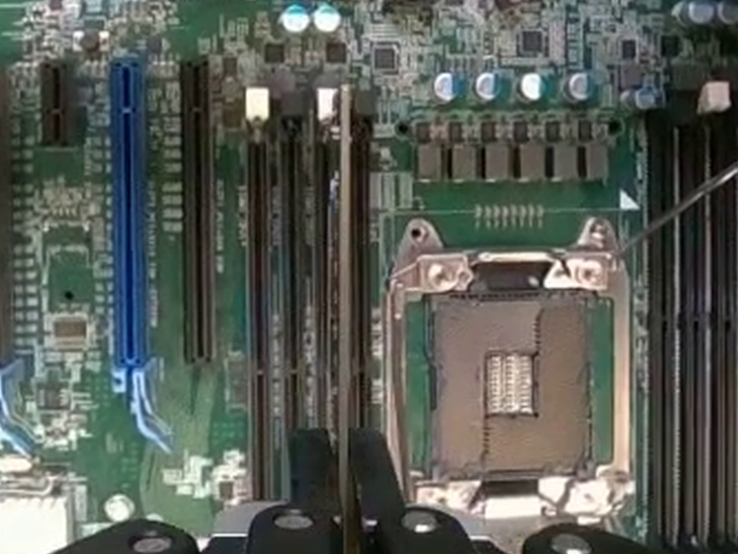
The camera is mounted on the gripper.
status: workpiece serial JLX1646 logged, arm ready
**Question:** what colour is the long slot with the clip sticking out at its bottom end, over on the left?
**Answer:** that slot is blue.

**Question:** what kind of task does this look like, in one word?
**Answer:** assembly

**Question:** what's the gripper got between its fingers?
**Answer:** it's holding a long thin stick or board, seen edge-on.

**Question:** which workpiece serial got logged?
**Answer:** the logged serial is JLX1646.

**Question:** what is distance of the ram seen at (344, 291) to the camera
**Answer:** 27.0 cm.

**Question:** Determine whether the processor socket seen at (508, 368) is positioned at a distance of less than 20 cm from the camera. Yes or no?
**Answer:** No.

